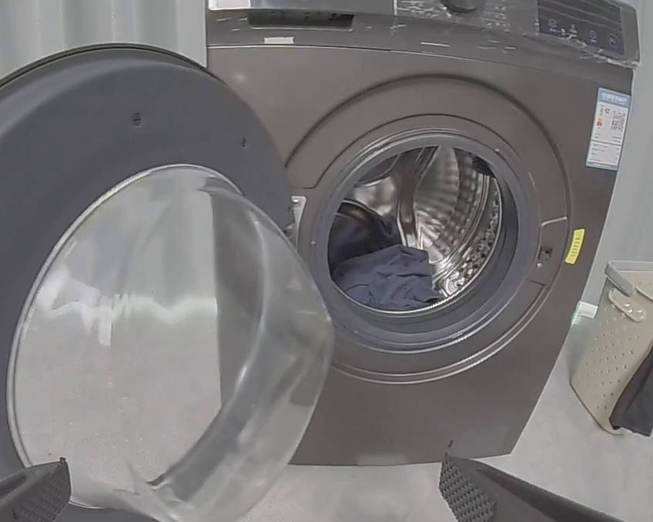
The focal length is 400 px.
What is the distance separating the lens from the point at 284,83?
0.444m

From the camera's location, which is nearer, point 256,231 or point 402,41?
point 256,231

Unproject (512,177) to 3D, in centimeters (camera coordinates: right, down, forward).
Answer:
(25.5, -11.2, 52.7)

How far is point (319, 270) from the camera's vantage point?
21.78 inches

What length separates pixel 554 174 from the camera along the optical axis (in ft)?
1.763

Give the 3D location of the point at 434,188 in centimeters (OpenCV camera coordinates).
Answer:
(22.6, -14.8, 82.5)

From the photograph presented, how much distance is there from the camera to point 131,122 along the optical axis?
0.219 meters

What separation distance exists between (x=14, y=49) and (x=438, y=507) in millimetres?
1456

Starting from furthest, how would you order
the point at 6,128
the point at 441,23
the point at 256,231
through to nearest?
the point at 441,23 > the point at 256,231 > the point at 6,128

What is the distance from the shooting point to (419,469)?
0.753m

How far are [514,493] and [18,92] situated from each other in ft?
0.844

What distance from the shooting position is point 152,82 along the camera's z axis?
0.742ft

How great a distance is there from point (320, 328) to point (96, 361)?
217mm

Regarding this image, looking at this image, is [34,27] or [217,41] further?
[34,27]

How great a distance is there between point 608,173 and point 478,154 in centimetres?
22.3

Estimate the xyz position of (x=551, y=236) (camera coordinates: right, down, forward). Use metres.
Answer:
(0.341, -0.037, 0.577)

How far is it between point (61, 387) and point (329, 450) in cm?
59.9

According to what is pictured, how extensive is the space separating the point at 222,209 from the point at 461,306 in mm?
474

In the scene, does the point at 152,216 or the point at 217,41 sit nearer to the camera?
the point at 152,216

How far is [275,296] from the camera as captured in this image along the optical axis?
0.332 m

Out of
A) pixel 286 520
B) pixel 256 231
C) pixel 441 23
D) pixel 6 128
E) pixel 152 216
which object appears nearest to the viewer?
pixel 6 128

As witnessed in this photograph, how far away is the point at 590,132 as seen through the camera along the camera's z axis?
0.510 metres

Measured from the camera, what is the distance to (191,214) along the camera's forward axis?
275 mm
